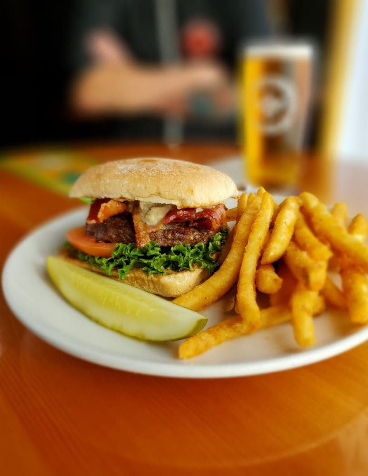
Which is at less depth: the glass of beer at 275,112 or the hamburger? hamburger
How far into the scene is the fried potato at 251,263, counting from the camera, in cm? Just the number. 42.5
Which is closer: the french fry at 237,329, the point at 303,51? french fry at 237,329
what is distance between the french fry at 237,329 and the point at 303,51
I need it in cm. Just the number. 34.4
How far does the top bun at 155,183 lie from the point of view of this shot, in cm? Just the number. 46.9
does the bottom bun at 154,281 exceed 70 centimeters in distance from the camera No
